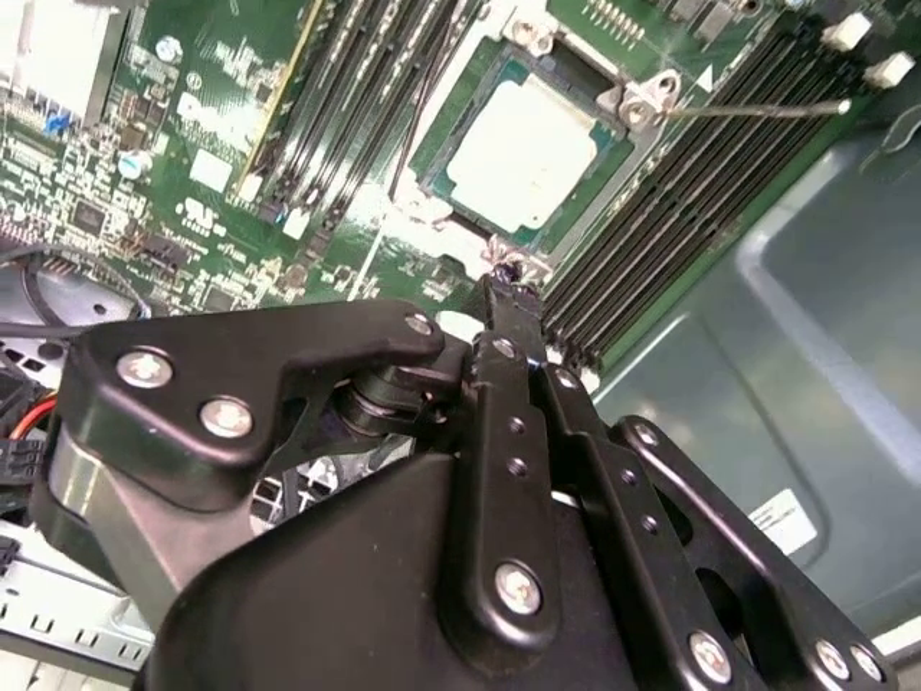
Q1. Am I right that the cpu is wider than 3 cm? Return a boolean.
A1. True

